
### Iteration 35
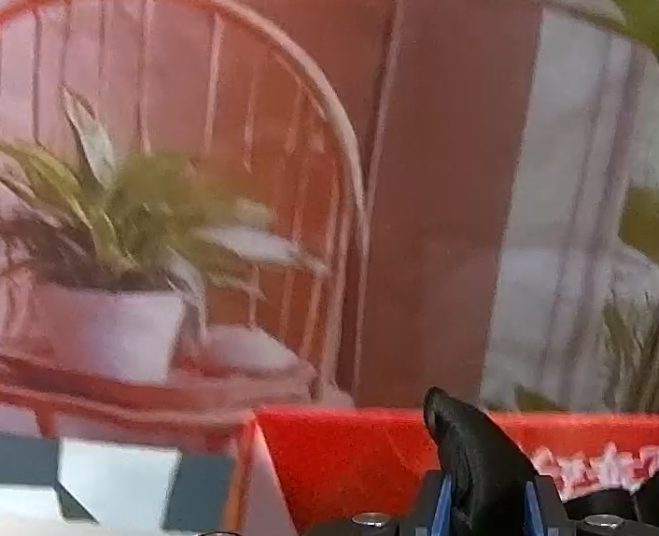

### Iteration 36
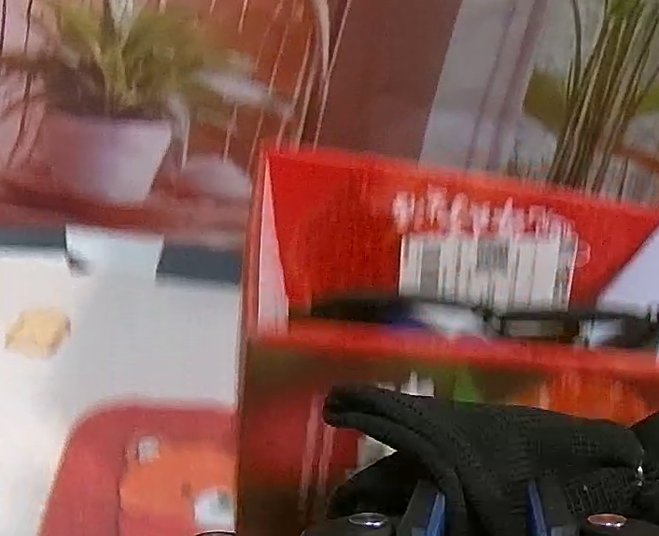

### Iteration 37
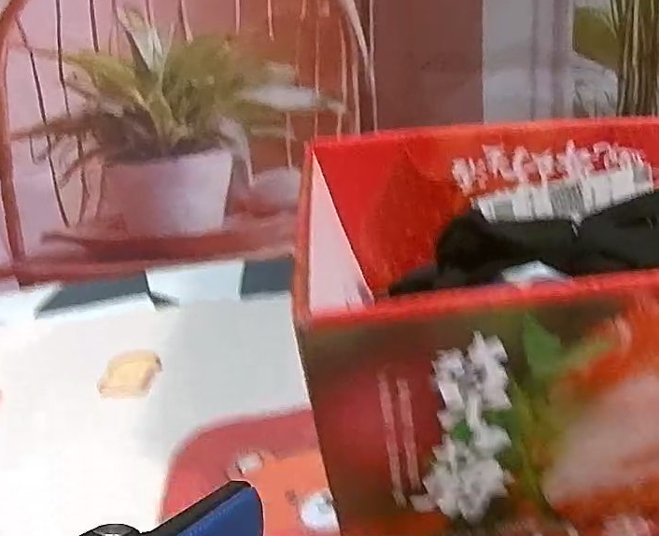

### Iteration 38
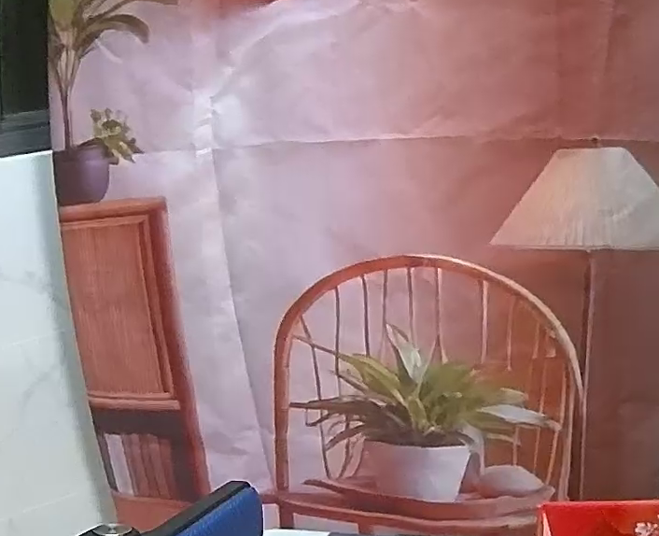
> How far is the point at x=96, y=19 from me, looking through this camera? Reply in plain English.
Depth: 864 millimeters.
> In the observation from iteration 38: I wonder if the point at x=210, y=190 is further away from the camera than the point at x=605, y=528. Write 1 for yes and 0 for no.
1
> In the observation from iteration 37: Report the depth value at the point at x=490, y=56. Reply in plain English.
I'd say 642 millimeters.
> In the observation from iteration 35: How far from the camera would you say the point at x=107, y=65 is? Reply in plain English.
Approximately 490 millimeters.
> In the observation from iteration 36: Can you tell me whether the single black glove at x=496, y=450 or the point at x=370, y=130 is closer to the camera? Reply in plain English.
It looks like the single black glove at x=496, y=450 is nearer.
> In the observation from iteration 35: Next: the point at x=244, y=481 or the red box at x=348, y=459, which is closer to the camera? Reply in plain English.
Pretty sure it's the point at x=244, y=481.
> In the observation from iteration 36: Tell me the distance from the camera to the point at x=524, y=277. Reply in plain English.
Roughly 476 millimeters.
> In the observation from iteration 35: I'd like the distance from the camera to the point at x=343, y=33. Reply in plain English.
Estimated at 474 millimeters.
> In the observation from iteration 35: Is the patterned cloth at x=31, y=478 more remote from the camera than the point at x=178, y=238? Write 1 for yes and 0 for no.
0
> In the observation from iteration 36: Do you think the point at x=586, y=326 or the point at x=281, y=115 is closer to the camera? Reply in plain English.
The point at x=586, y=326 is in front.
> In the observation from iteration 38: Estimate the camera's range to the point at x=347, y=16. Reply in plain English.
775 millimeters from the camera.
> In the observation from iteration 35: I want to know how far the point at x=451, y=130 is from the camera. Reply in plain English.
Somewhere near 496 millimeters.
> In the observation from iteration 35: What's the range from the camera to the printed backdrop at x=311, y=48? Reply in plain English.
Somewhere near 479 millimeters.
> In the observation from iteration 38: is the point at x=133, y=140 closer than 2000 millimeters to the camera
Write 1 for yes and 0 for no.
1
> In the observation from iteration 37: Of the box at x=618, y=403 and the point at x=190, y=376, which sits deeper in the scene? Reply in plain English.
The point at x=190, y=376, it's more distant.
